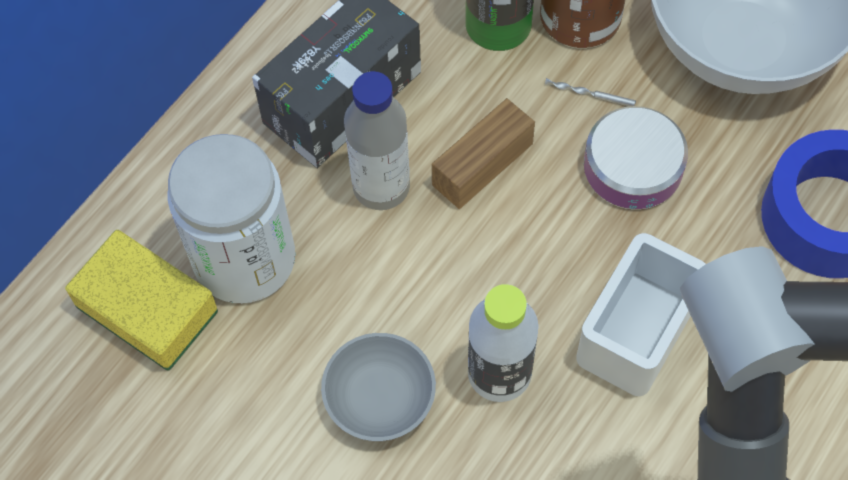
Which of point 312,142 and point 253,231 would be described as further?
point 312,142

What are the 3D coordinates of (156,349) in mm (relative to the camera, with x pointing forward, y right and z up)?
(1133, -209, -86)

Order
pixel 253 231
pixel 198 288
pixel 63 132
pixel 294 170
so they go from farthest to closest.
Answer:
pixel 63 132 → pixel 294 170 → pixel 198 288 → pixel 253 231

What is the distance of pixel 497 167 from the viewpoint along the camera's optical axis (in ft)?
4.018

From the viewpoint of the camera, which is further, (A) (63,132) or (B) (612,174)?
(A) (63,132)

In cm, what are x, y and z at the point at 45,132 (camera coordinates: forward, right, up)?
(145.6, -38.1, 10.8)

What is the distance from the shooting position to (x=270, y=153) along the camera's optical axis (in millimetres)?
1253

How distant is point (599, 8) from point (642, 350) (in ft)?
0.972

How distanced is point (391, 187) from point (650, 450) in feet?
0.977

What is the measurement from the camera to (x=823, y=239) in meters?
1.155

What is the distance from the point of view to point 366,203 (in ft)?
4.011

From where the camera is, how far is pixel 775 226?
118.5 centimetres

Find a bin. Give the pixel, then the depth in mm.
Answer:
[637, 315], 1178 mm

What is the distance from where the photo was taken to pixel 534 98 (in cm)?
127.3

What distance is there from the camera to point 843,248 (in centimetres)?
115.1

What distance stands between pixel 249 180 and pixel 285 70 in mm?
153

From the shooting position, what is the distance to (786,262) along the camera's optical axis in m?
1.200

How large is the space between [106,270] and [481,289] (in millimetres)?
304
